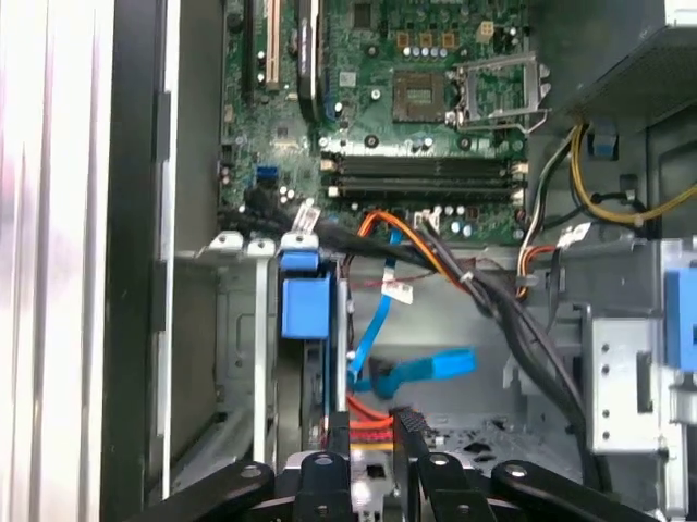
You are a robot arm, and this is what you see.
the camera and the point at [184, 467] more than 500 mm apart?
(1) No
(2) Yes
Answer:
1
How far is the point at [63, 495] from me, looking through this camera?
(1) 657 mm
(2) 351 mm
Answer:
2
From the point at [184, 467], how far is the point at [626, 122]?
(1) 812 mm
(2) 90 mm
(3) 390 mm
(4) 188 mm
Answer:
3
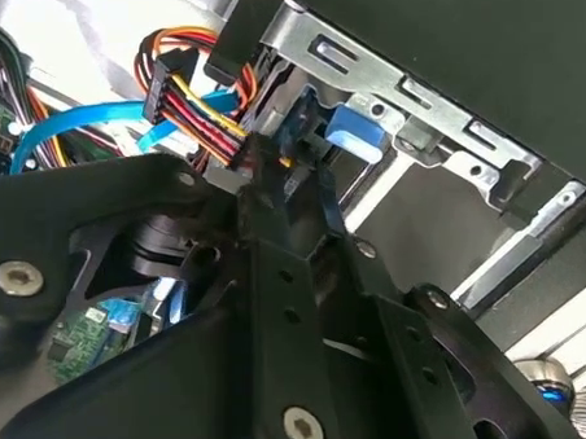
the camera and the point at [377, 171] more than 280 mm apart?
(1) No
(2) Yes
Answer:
1
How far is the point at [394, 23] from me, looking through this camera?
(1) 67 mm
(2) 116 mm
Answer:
2
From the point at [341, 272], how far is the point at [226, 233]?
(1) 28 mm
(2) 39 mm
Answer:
1
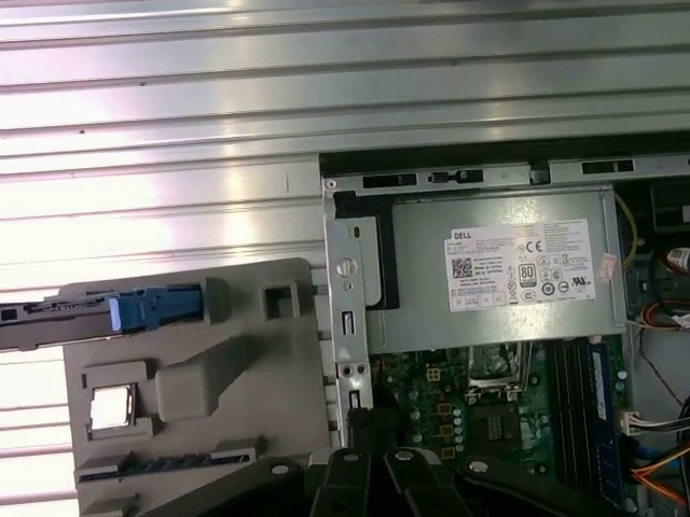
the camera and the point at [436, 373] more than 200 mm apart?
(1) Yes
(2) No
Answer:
1
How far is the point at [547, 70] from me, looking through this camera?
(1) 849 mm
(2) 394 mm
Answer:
2
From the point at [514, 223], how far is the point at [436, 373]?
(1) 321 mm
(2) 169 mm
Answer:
2
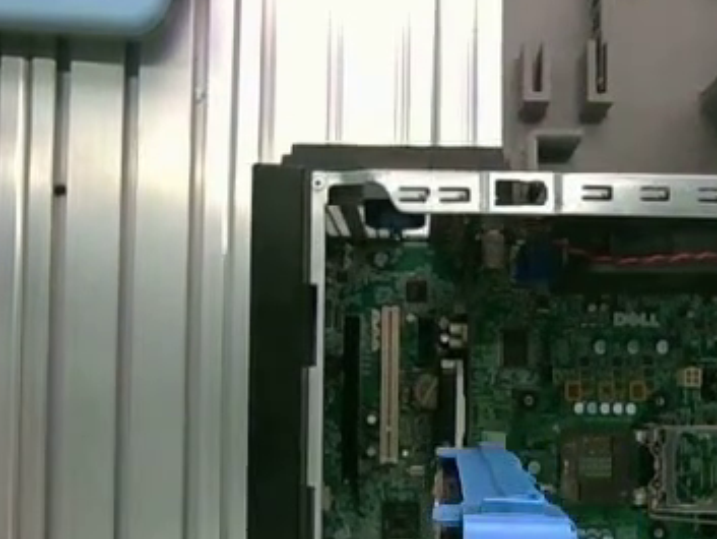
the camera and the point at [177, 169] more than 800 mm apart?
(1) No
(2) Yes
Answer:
1
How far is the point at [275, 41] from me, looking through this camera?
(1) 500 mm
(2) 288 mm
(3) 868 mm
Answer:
1
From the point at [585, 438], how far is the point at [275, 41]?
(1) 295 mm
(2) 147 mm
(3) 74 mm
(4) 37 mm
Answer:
1
